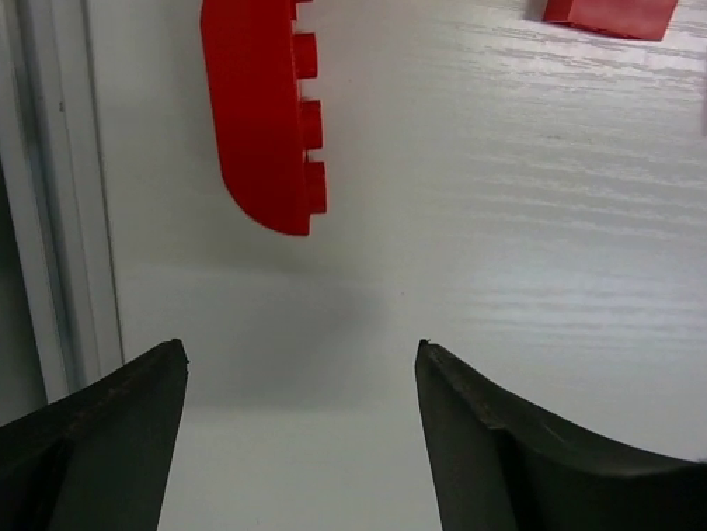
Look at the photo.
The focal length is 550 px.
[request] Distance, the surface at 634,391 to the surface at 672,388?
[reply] approx. 1.3 cm
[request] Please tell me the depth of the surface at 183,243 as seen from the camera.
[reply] approx. 16.4 cm
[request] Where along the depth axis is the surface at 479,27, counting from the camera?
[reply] approx. 14.5 cm
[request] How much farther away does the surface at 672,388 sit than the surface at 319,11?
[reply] approx. 5.0 cm
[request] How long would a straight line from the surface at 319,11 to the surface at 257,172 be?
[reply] approx. 4.7 cm
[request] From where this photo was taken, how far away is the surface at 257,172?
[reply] approx. 12.7 cm
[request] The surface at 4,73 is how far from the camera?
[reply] approx. 14.6 cm
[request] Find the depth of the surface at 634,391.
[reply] approx. 19.2 cm
